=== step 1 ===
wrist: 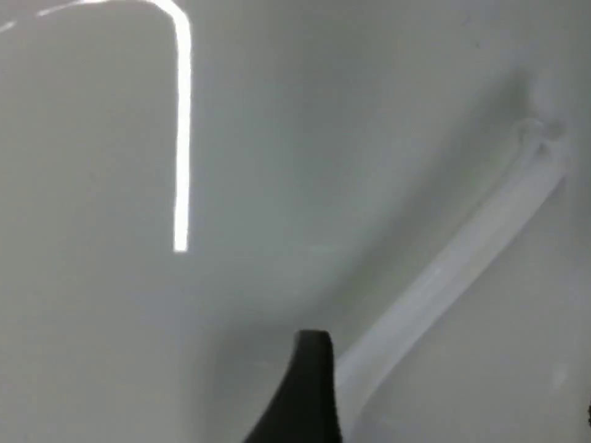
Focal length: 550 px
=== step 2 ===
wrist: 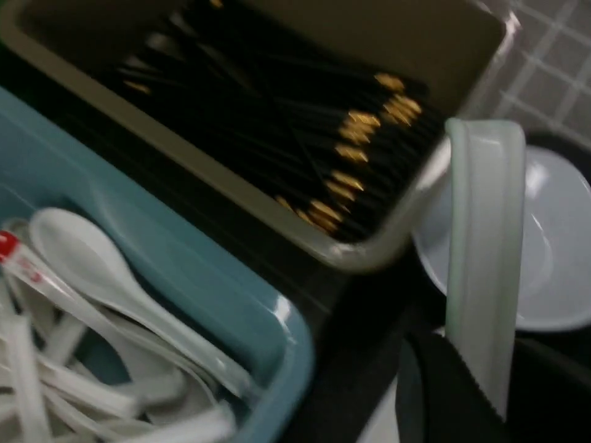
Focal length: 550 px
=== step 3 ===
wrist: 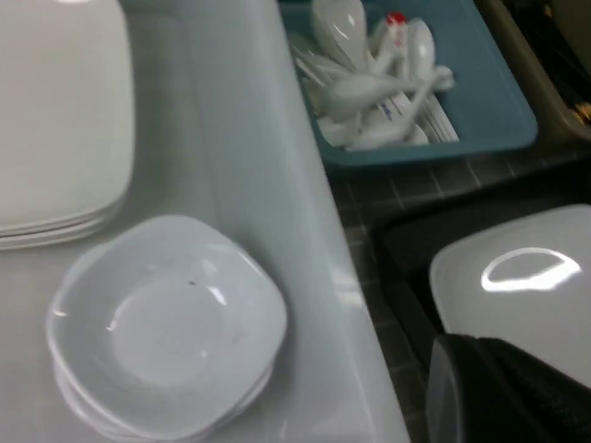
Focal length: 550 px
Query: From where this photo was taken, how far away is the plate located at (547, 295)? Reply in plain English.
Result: Roughly 528 mm from the viewpoint.
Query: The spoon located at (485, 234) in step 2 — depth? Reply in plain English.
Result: 109 mm from the camera.
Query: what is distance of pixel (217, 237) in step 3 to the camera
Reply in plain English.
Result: That's 352 mm.
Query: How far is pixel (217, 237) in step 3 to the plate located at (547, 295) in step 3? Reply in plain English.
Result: My estimate is 338 mm.
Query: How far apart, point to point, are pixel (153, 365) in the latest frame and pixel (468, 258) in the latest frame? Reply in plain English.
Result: About 315 mm, straight-line.
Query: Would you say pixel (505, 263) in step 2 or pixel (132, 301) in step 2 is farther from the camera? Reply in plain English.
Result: It's pixel (132, 301) in step 2.
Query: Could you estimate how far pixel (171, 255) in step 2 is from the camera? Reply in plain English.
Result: About 326 mm.
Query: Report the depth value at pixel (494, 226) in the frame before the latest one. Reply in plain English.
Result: About 109 mm from the camera.
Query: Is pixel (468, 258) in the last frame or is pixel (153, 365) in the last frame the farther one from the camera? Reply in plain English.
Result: Pixel (468, 258) in the last frame is more distant.
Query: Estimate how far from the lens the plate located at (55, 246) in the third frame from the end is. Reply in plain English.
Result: 160 mm from the camera.
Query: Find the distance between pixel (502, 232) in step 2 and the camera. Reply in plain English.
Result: The depth is 109 mm.
